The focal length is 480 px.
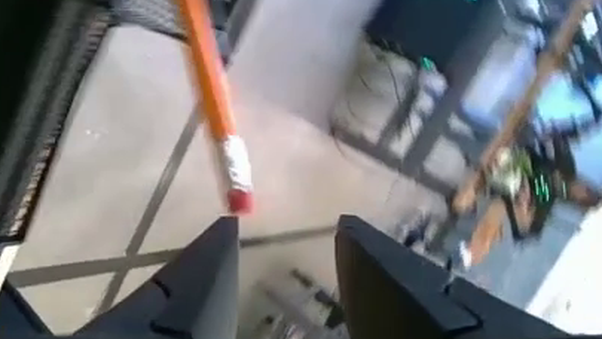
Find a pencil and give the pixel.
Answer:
(196, 51)

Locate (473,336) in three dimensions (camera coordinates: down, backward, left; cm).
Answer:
(2.0, -6.2, -2.1)

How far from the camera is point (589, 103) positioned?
127.88 inches

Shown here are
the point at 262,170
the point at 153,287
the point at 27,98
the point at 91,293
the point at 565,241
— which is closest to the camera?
the point at 153,287

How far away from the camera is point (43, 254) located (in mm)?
1541

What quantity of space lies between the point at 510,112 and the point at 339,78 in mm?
1047

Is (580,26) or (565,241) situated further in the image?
(565,241)

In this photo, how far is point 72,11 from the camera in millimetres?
188

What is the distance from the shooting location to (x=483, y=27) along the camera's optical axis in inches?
97.32

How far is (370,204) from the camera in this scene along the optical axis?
13.842ft

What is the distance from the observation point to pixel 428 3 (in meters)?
2.572

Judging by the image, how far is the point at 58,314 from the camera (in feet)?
5.800

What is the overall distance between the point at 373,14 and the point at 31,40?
253.8 cm

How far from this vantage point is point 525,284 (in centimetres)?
410.6

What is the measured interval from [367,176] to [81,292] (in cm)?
242.6

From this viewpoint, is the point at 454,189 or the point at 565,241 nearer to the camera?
the point at 454,189

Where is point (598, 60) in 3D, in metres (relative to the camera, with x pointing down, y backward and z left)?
(-0.666, -3.109, -1.786)

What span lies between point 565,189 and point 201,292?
3629 mm
